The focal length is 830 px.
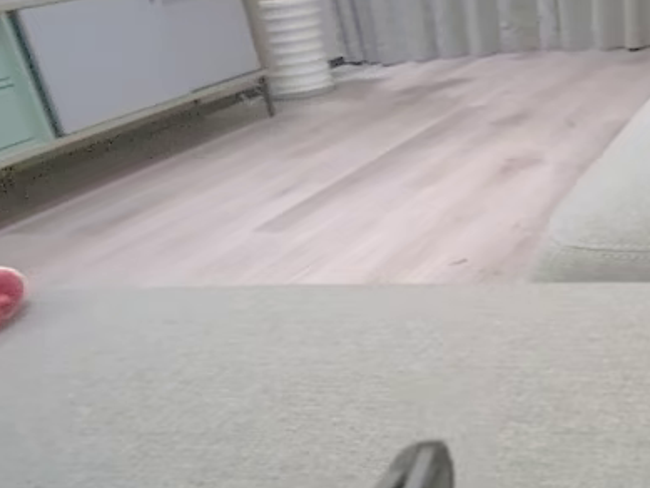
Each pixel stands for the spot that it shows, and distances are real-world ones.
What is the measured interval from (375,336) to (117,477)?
130mm

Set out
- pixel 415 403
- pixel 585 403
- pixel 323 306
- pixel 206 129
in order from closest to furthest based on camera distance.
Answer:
1. pixel 585 403
2. pixel 415 403
3. pixel 323 306
4. pixel 206 129

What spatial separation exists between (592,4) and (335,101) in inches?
47.51

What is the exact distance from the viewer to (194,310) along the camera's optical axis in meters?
0.518

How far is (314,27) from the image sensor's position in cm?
356.4

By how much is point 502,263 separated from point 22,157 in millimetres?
1439

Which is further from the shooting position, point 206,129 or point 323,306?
point 206,129

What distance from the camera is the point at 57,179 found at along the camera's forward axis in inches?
115.01

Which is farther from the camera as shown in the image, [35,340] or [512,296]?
[35,340]

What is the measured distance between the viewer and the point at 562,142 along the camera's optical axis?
7.433ft

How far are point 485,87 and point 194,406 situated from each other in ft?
9.807

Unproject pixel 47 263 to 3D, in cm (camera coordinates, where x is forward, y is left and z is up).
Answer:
(209.9, 57.8, -5.7)

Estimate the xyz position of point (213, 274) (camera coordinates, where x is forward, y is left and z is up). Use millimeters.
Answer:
(1791, 208, -67)

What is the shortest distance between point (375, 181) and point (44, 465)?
1899 mm

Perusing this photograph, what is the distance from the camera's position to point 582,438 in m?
0.274

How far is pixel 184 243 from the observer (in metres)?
2.028

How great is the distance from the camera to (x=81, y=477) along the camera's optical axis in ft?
1.145

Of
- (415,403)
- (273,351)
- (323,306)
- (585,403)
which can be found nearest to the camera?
(585,403)

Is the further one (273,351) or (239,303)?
(239,303)

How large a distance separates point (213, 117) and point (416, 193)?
61.87 inches

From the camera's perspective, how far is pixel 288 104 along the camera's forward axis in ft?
11.524

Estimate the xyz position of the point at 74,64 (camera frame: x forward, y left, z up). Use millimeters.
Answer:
(2613, 622, 455)

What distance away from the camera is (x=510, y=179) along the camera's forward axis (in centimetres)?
201.7
